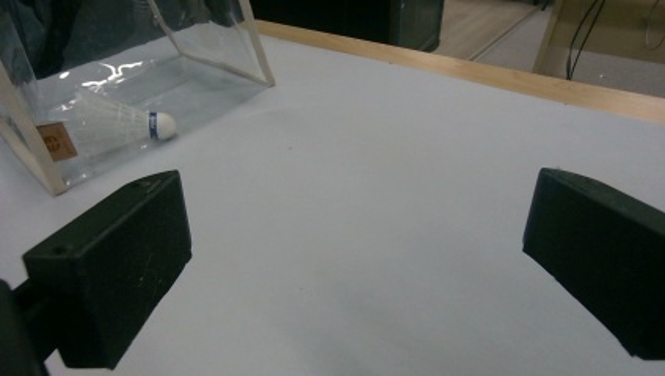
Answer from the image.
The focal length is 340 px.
<question>Not the pixel distance, the real one: how far is the small brown label at 55,141 from the white feathered shuttlecock at 118,127 (millimeters)?</question>
<answer>88 mm</answer>
<question>How much deeper does the white feathered shuttlecock at 118,127 sit in the image than the small brown label at 55,141 (millimeters)?</question>
<answer>84 mm</answer>
<question>How far into the scene is pixel 664,162, counting from the camera (millimeters)?</question>
<answer>261 mm</answer>
<question>Pixel 19,138 from pixel 421,287, distance (millimeters)?</question>
<answer>418 mm</answer>
<question>Tell me the distance between pixel 662,113 and pixel 518,184. Answer in millimeters.</question>
<answer>215 mm</answer>
<question>Guess how far pixel 518,184 is from the lens. Answer in millimeters.</question>
<answer>258 mm</answer>
